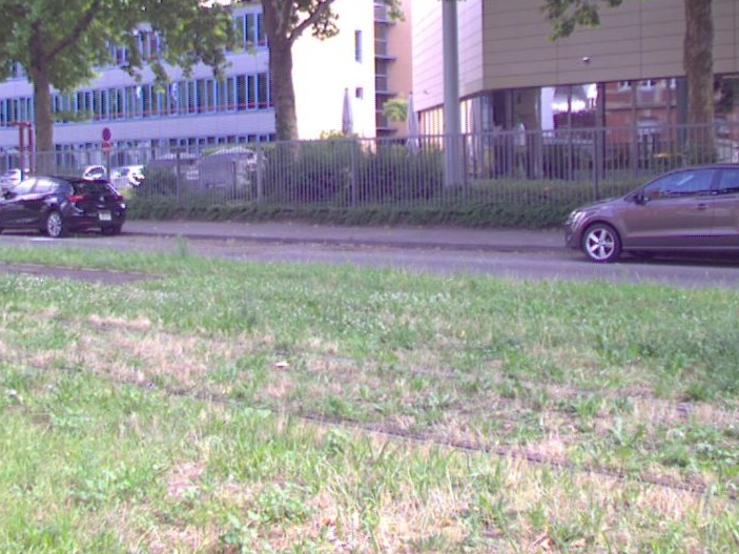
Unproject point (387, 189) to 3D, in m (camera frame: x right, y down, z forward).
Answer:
(0.41, -2.03, 25.04)

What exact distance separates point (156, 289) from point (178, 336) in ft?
12.2

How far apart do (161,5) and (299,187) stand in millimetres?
7479

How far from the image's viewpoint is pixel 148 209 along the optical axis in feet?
94.2

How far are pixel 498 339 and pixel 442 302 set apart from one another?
2.45m

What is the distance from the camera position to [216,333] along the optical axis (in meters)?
8.73

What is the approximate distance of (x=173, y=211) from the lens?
28045mm

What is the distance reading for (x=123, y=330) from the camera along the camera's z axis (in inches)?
353

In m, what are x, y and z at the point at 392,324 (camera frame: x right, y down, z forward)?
(0.19, 0.38, 9.08)

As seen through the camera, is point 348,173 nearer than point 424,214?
No

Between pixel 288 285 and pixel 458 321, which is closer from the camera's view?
pixel 458 321

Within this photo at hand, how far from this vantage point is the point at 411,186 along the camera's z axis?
24218 millimetres

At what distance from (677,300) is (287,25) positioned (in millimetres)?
18533

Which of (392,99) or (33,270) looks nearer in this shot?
(33,270)

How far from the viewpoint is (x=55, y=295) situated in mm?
11128

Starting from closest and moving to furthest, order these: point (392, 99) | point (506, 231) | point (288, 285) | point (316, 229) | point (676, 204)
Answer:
point (288, 285) → point (676, 204) → point (506, 231) → point (316, 229) → point (392, 99)

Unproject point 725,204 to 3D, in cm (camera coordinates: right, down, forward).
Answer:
(488, -99, 1463)

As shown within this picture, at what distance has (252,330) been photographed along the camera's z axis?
8.74 meters

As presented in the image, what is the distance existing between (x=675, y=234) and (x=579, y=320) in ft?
23.0

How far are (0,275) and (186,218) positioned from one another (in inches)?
533

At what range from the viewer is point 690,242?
1499 cm

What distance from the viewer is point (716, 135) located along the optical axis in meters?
18.9

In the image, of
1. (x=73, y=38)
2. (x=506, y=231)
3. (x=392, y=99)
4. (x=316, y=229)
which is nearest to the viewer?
(x=506, y=231)
